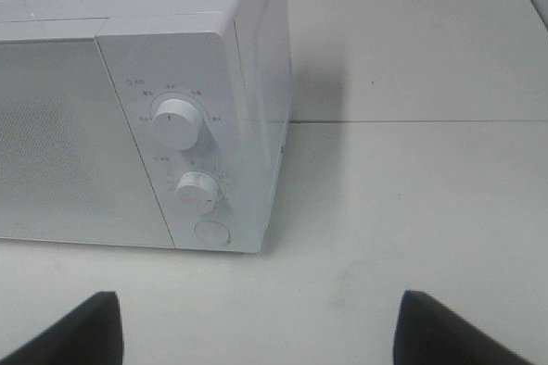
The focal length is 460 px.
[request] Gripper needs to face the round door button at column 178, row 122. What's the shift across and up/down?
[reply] Just 5.3 cm to the left and 0.6 cm up.
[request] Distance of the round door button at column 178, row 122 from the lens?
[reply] The round door button at column 178, row 122 sits about 34.5 cm away.
